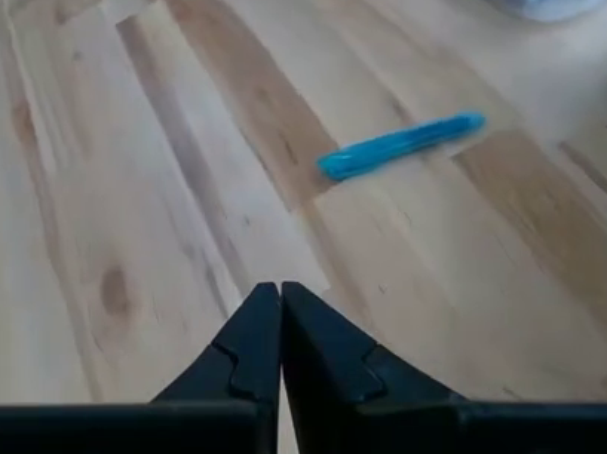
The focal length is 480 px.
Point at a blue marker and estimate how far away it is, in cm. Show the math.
Pixel: (362, 158)
Edge pixels: (323, 170), (483, 117)
Size in pixels = √((483 - 323)² + (170 - 117)²) = 169 px
True size ≈ 8.8 cm
Depth = focal length × true size / size in pixels = 480 × 8.8 / 169 = 25.0 cm
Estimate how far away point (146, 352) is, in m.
0.25
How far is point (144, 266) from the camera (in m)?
0.28
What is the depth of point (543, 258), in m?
0.21
